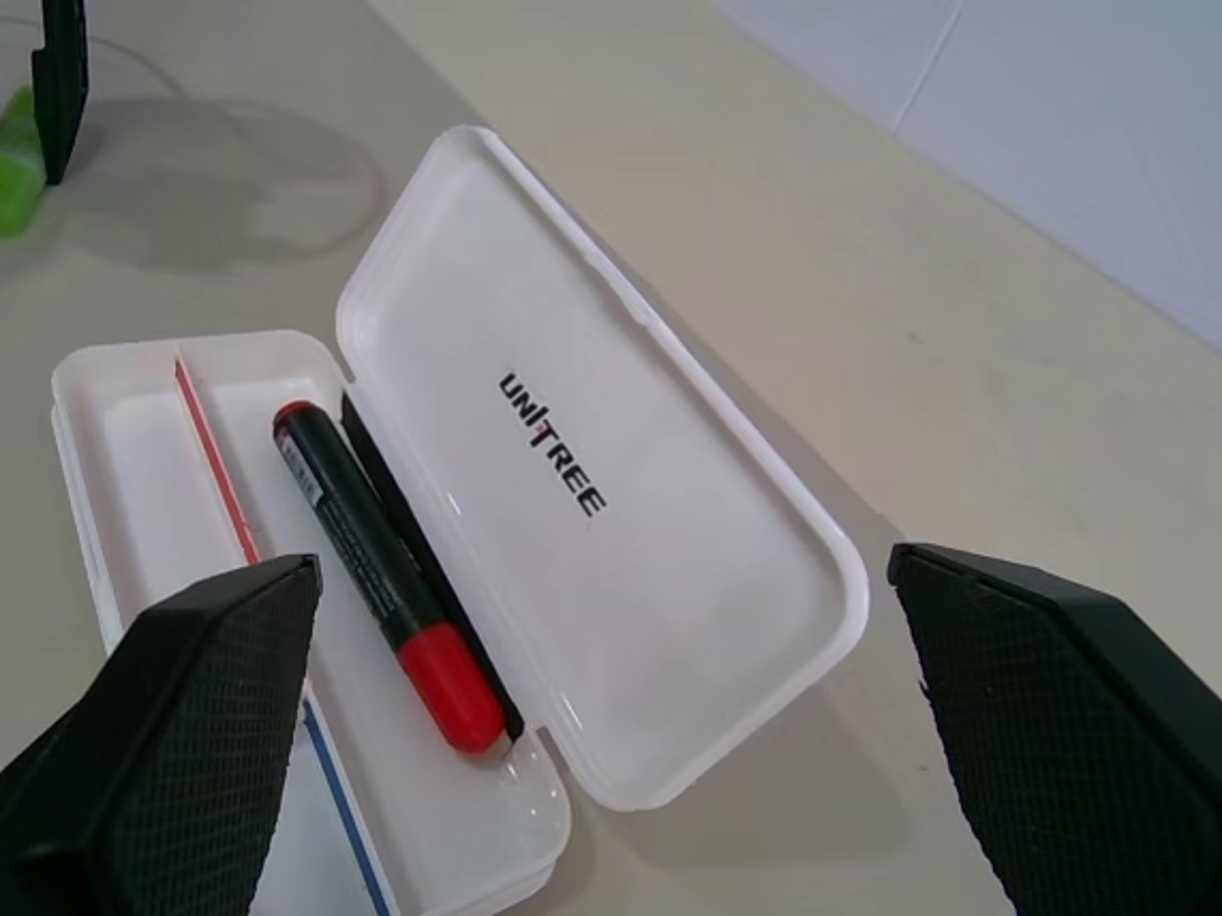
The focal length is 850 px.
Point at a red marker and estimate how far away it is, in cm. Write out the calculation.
Location: (435, 658)
Opposite edges: (361, 592), (411, 563)
Size in the image = sqrt((411 - 361)^2 + (592 - 563)^2) = 58 px
True size: about 1.5 cm
Distance from the camera = focal length * true size / size in the image = 850 * 1.5 / 58 = 22.0 cm
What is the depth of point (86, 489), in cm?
22.8
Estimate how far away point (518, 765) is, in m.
0.21
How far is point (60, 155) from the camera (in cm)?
31.2
